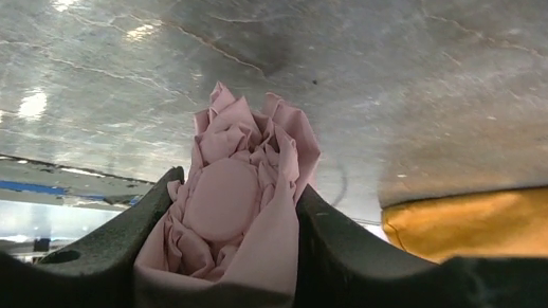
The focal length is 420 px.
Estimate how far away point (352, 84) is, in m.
0.145
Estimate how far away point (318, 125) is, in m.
0.188
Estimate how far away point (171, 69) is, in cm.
12.9
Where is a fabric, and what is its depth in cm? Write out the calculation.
Pixel: (217, 263)
Opposite edges: (155, 225), (297, 243)
Span in the image = √((297 - 155)² + (243 - 225)²) = 143 px
Physical span ≈ 3.2 cm
Distance from the camera = focal length · physical span / span in the image = 420 · 3.2 / 143 = 9.4 cm
